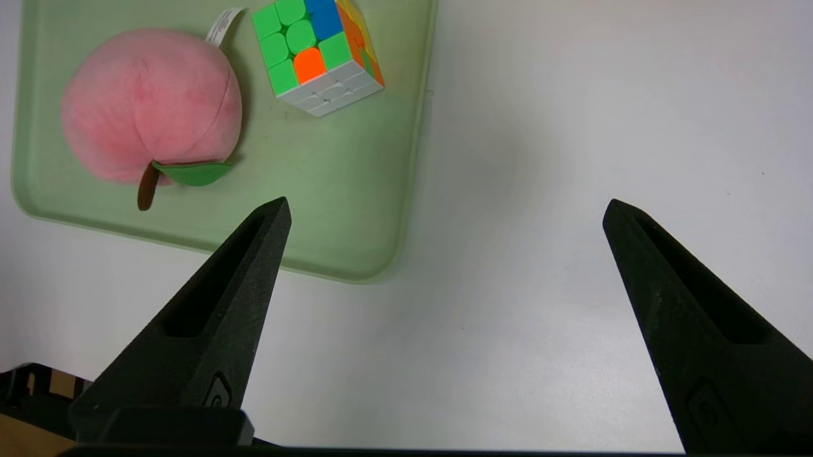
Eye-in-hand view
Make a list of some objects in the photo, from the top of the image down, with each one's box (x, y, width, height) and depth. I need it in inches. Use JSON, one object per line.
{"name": "green tray", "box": [12, 0, 424, 282], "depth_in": 11.8}
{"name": "rubik's cube", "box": [252, 0, 132, 117], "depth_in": 9.5}
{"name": "pink plush peach", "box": [61, 29, 181, 180], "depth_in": 9.9}

